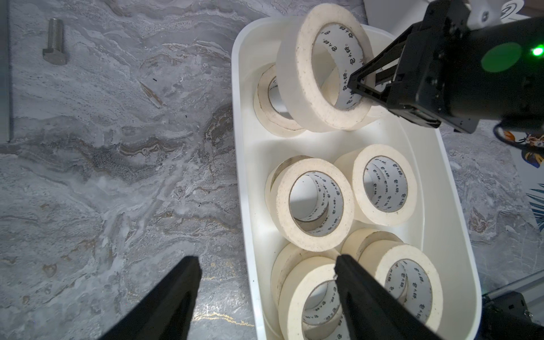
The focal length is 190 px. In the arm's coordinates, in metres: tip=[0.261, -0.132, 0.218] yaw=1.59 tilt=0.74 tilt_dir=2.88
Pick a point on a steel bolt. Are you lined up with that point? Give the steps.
Steel bolt: at (54, 41)
Spot straight below the gripper: (234, 228)
Offset right in the image ≈ -0.263 m
Offset up in the image ≈ 0.244 m
Image right, in the arm's axes = (cos(yaw), sin(yaw)) = (cos(1.59), sin(1.59)) = (-0.019, 1.000)
Image up, in the arm's axes = (-sin(yaw), cos(yaw)) = (-1.000, -0.019)
Move = offset right * image right + offset up * image up = -0.263 * (-0.019, 1.000) + 0.244 * (-1.000, -0.019) = (-0.239, -0.268) m
Target = tip + move = (0.261, -0.132) + (-0.239, -0.268) = (0.022, -0.400) m
Length of the move = sqrt((-0.239)^2 + (-0.268)^2) = 0.359 m
Lined up (within 0.02 m)? 0.359 >= 0.02, so no
